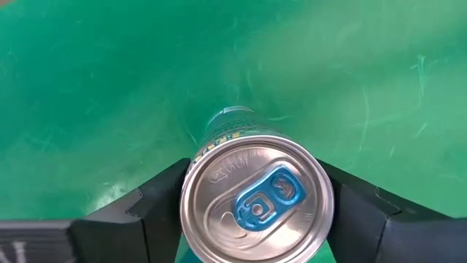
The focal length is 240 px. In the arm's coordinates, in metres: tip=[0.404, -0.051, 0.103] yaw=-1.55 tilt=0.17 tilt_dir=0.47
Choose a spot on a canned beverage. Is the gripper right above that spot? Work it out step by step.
Canned beverage: pixel (257, 203)
Going straight down, the gripper lands at: (255, 172)
Offset right in the image ~ 0.000 m
Offset up in the image ~ 0.000 m
Image right, in the arm's axes = (cos(yaw), sin(yaw)) = (cos(-1.55), sin(-1.55)) = (0.021, -1.000)
Image up, in the arm's axes = (-sin(yaw), cos(yaw)) = (1.000, 0.021)
Move = offset right * image right + offset up * image up = 0.000 * (0.021, -1.000) + 0.000 * (1.000, 0.021) = (0.000, 0.000) m
New position = tip + move = (0.404, -0.051) + (0.000, 0.000) = (0.404, -0.051) m
Length of the move = sqrt(0.000**2 + 0.000**2) = 0.000 m
Lined up (within 0.02 m)? 0.000 < 0.02, so yes
